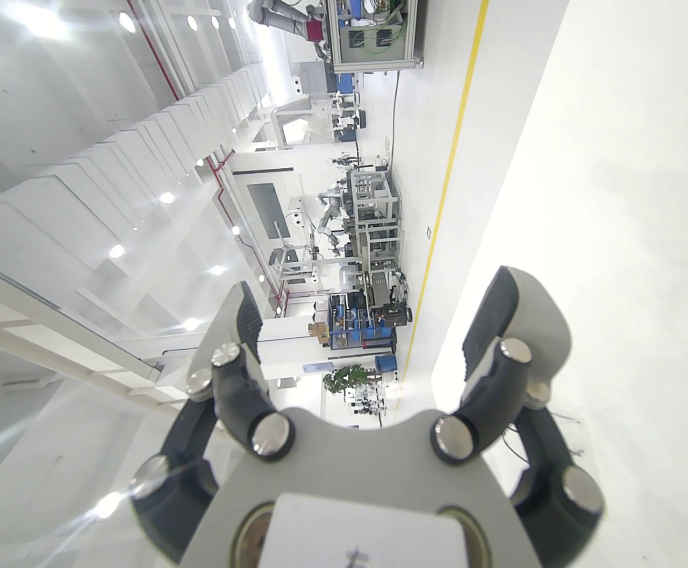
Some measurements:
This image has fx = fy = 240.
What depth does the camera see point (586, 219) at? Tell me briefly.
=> That's 0.23 meters.
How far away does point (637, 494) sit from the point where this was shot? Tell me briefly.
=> Around 0.20 meters.
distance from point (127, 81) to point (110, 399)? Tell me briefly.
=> It comes to 5.21 meters.
